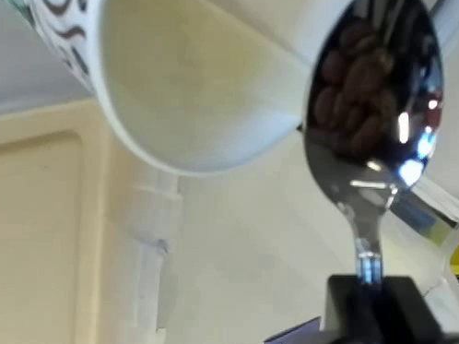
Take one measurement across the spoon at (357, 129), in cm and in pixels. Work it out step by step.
Real size ≈ 3.1 cm
Edge pixels: (305, 119), (434, 144)
Apparent size = √((434 − 305)² + (144 − 119)²) = 131 px
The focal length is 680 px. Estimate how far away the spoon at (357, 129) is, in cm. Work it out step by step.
Depth = focal length × real size ÷ apparent size = 680 × 3.1 ÷ 131 = 16.1 cm
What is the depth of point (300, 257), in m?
0.48
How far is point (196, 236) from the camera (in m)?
0.39
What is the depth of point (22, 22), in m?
0.26
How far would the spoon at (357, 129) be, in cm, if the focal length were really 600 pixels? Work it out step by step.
Depth = focal length × real size ÷ apparent size = 600 × 3.1 ÷ 131 = 14.2 cm
